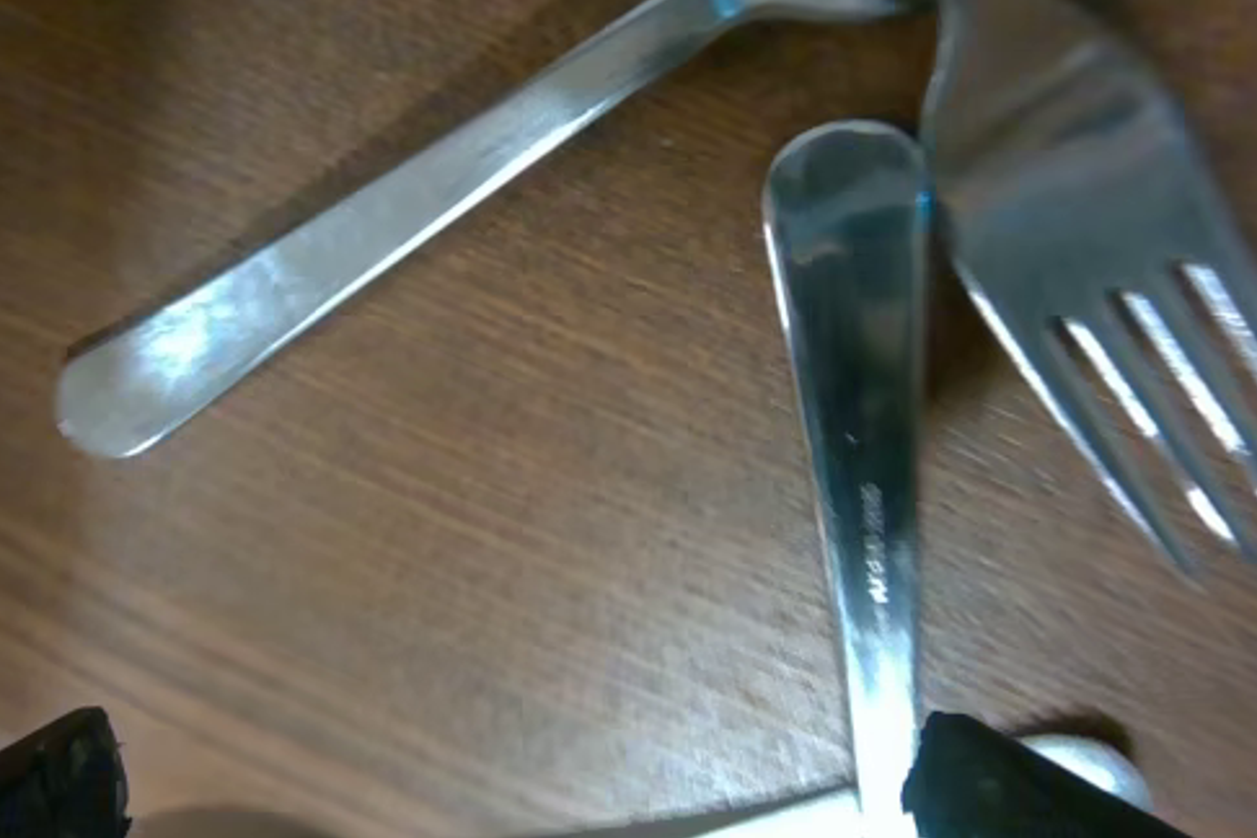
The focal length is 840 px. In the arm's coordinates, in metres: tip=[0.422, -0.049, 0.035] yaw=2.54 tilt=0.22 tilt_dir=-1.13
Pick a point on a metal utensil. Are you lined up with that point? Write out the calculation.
Metal utensil: at (169, 363)
Going straight down, the gripper lands at: (566, 582)
Gap right in the image ≈ -0.067 m
Gap up in the image ≈ 0.032 m
Image right, in the arm's axes = (cos(yaw), sin(yaw)) = (cos(2.54), sin(2.54)) = (-0.824, 0.566)
Image up, in the arm's axes = (-sin(yaw), cos(yaw)) = (-0.566, -0.824)
Move = gap right * image right + gap up * image up = -0.067 * (-0.824, 0.566) + 0.032 * (-0.566, -0.824) = (0.037, -0.064) m
Goal = tip + move = (0.422, -0.049) + (0.037, -0.064) = (0.459, -0.113) m
Distance to move = sqrt(0.037^2 + (-0.064)^2) = 0.074 m
Lined up (within 0.02 m)? 0.074 >= 0.02, so no
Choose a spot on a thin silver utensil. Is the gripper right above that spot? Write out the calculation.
Thin silver utensil: at (847, 177)
Going straight down, the gripper lands at: (566, 582)
Gap right in the image ≈ 0.035 m
Gap up in the image ≈ 0.062 m
Image right, in the arm's axes = (cos(yaw), sin(yaw)) = (cos(2.54), sin(2.54)) = (-0.824, 0.566)
Image up, in the arm's axes = (-sin(yaw), cos(yaw)) = (-0.566, -0.824)
Move = gap right * image right + gap up * image up = 0.035 * (-0.824, 0.566) + 0.062 * (-0.566, -0.824) = (-0.064, -0.031) m
Goal = tip + move = (0.422, -0.049) + (-0.064, -0.031) = (0.358, -0.080) m
Distance to move = sqrt((-0.064)^2 + (-0.031)^2) = 0.071 m
Lined up (within 0.02 m)? 0.071 >= 0.02, so no
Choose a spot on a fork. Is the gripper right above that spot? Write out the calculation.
Fork: at (1095, 239)
Going straight down, the gripper lands at: (566, 582)
Gap right in the image ≈ 0.066 m
Gap up in the image ≈ 0.055 m
Image right, in the arm's axes = (cos(yaw), sin(yaw)) = (cos(2.54), sin(2.54)) = (-0.824, 0.566)
Image up, in the arm's axes = (-sin(yaw), cos(yaw)) = (-0.566, -0.824)
Move = gap right * image right + gap up * image up = 0.066 * (-0.824, 0.566) + 0.055 * (-0.566, -0.824) = (-0.086, -0.008) m
Goal = tip + move = (0.422, -0.049) + (-0.086, -0.008) = (0.336, -0.057) m
Distance to move = sqrt((-0.086)^2 + (-0.008)^2) = 0.086 m
Lined up (within 0.02 m)? 0.086 >= 0.02, so no
